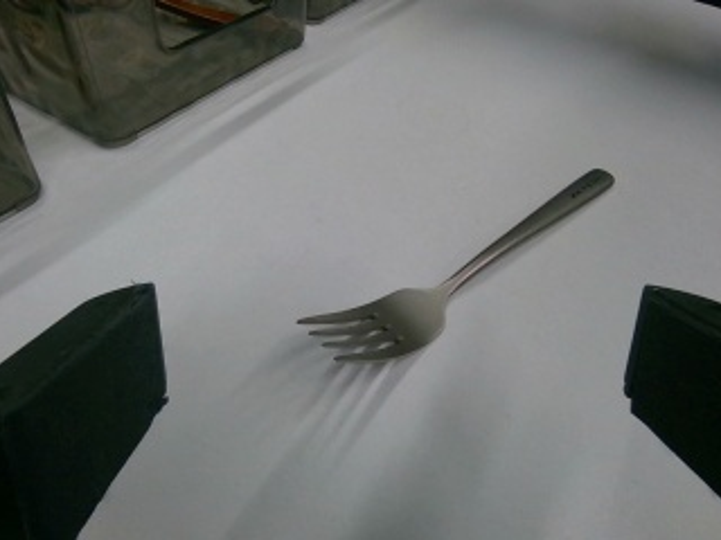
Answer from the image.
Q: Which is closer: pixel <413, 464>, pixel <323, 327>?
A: Pixel <413, 464> sits closer.
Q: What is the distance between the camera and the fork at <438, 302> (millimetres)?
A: Depth: 181 millimeters.
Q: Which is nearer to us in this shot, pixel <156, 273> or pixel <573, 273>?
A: Pixel <156, 273> sits closer.
